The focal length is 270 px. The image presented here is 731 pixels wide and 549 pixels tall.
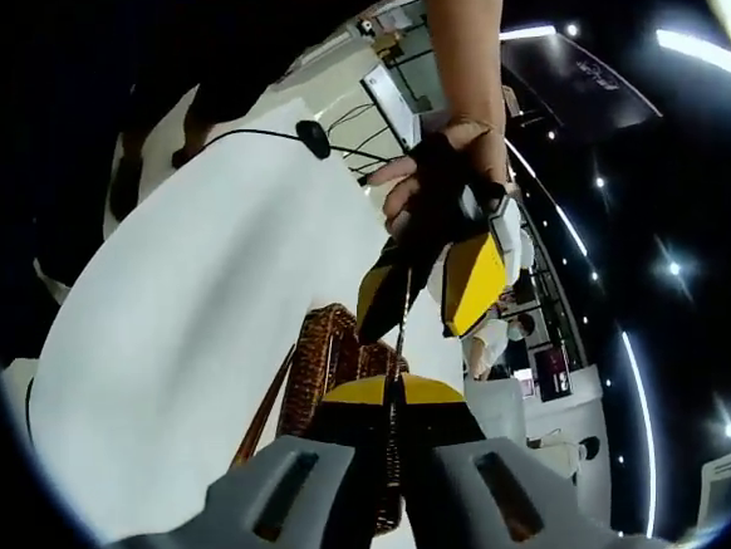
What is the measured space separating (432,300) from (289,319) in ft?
2.25

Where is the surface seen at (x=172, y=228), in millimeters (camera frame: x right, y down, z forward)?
(-213, -46, 230)

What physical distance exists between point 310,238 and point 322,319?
0.505ft

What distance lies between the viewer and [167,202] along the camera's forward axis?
0.23m

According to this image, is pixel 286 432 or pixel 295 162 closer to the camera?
pixel 286 432

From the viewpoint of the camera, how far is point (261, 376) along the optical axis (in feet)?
0.95

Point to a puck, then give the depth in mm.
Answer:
(312,131), 479 mm

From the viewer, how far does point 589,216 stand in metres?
3.00

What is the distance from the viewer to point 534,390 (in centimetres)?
215.5

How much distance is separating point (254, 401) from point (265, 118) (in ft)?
1.47

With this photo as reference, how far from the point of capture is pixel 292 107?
0.47m

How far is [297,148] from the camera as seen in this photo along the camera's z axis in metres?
0.46

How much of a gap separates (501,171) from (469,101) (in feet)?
0.24

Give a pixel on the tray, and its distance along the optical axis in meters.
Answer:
[314,366], 0.314 meters

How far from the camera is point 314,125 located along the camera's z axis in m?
0.48

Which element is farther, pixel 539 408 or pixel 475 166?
pixel 539 408

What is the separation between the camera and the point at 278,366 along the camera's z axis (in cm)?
31.4

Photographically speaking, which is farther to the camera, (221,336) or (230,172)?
(230,172)

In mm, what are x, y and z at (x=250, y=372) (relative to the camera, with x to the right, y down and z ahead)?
(-137, 116, 277)
